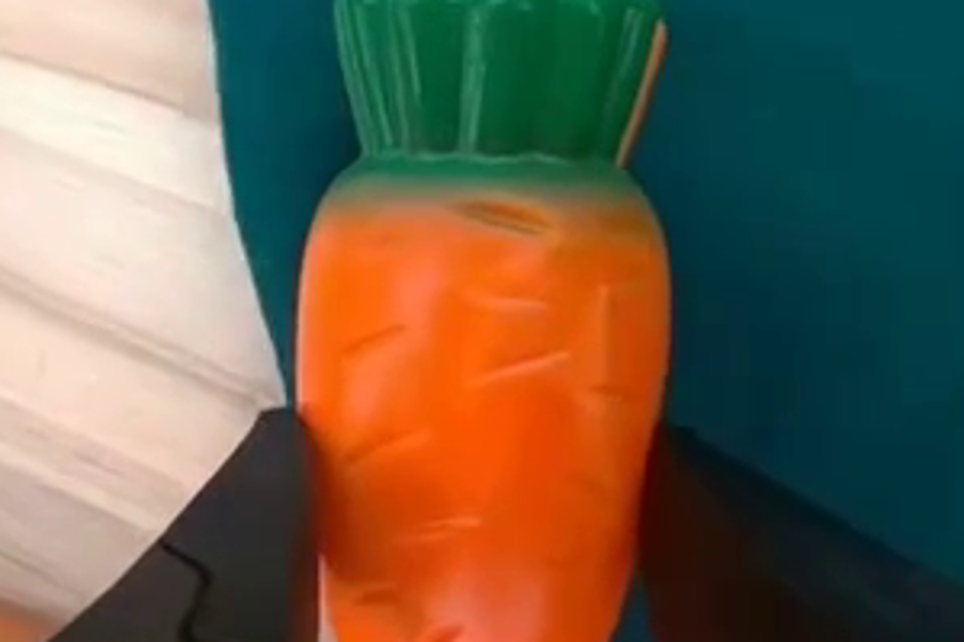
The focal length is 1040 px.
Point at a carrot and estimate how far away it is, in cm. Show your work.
Pixel: (486, 258)
Edge pixels: (300, 381), (660, 381)
Size in pixels = 660 - 300 = 360 px
Real size ≈ 3.4 cm
Depth = focal length · real size / size in pixels = 1040 · 3.4 / 360 = 9.8 cm
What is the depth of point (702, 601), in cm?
8.8
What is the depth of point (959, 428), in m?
0.119
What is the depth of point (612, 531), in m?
0.098
